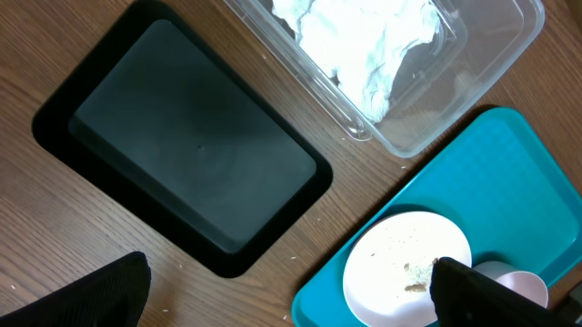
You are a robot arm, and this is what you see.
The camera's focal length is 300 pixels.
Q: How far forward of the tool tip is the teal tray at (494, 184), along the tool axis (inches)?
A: 11.4 inches.
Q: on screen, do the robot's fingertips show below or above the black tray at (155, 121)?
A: Below.
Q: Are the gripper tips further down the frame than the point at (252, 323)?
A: No.
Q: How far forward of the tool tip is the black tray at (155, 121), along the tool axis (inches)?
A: 9.8 inches.
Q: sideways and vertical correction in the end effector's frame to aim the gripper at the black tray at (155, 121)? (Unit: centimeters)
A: 15.6 centimeters to the left; 3.0 centimeters down.
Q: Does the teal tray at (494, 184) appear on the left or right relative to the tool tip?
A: Right.
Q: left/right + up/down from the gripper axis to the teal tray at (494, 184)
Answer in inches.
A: 11.2 inches to the right; 5.4 inches down.
